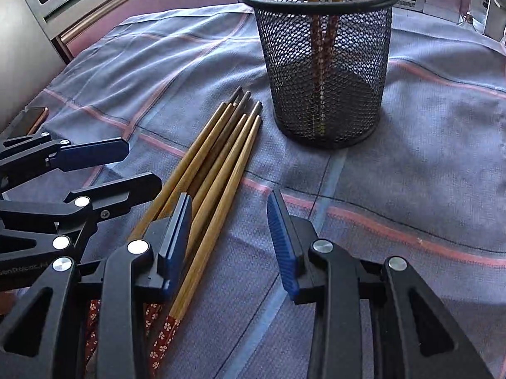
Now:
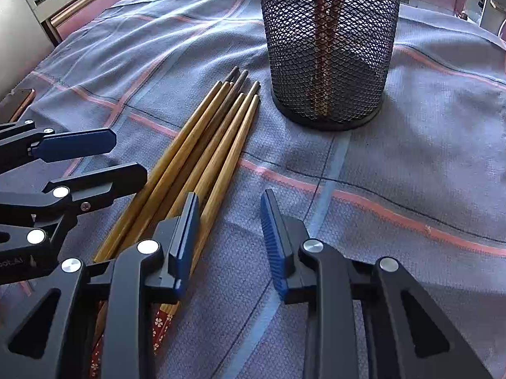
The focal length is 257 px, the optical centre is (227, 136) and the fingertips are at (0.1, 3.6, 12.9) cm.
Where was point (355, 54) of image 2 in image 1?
[351, 73]
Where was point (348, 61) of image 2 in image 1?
[342, 85]
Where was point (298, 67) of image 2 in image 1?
[295, 91]
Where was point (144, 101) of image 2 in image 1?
[154, 122]
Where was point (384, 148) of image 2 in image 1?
[378, 165]
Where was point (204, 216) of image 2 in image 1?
[210, 231]
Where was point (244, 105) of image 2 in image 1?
[246, 126]
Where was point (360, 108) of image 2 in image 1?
[356, 127]
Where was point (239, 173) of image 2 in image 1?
[241, 191]
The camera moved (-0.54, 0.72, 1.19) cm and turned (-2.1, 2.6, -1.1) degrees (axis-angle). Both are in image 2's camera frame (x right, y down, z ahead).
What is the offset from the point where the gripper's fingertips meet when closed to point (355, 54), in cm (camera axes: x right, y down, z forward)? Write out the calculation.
In image 1: (351, 73)
Lens distortion: too large to triangulate
Estimated depth ≈ 11.0 cm
Right of the camera ≈ 6.3 cm
Down from the camera ≈ -4.0 cm
From the fingertips = (right, down, depth) − fingertips = (6.3, -4.0, 11.0) − (0.1, 3.6, 12.9) = (6.2, -7.6, -1.9) cm
Would closing now pinch that exact spot? no
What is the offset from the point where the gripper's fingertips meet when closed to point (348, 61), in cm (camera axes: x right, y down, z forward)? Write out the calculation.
In image 1: (342, 85)
Lens distortion: too large to triangulate
Estimated depth ≈ 11.4 cm
Right of the camera ≈ 6.1 cm
Down from the camera ≈ -3.8 cm
From the fingertips = (right, down, depth) − fingertips = (6.1, -3.8, 11.4) − (0.1, 3.6, 12.9) = (6.0, -7.4, -1.5) cm
Would closing now pinch that exact spot? no
